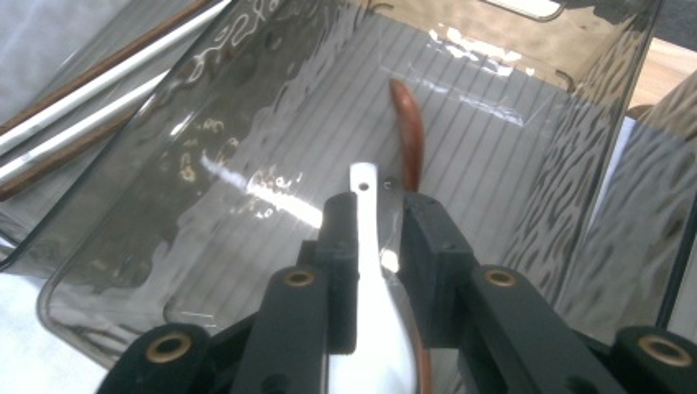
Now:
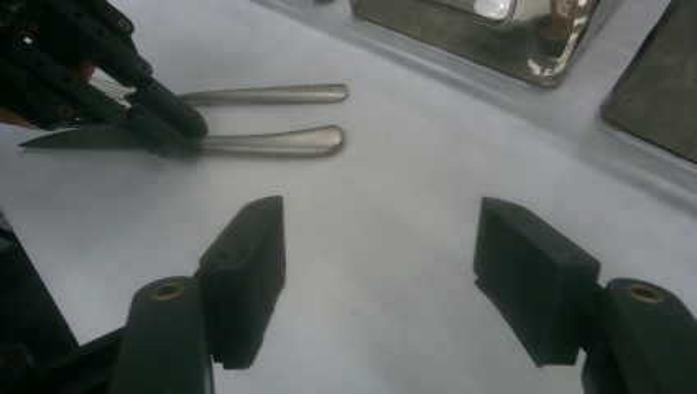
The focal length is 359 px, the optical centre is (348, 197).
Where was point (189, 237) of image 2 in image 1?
out of view
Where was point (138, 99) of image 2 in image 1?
moved
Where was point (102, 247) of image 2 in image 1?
out of view
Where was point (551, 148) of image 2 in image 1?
out of view
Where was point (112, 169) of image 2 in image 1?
out of view
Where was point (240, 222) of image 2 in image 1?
on the gripper
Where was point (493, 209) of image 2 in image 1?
on the gripper
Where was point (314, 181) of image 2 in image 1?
out of view
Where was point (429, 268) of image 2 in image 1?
out of view
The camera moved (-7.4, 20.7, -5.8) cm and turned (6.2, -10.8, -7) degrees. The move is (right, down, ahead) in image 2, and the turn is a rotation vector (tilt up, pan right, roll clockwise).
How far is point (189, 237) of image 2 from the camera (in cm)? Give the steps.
In image 1: out of view, so can't triangulate
Depth by eye ≈ 19.3 cm
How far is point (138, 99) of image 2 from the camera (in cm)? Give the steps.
In image 1: it moved, so can't triangulate
Depth by eye ≈ 19.9 cm
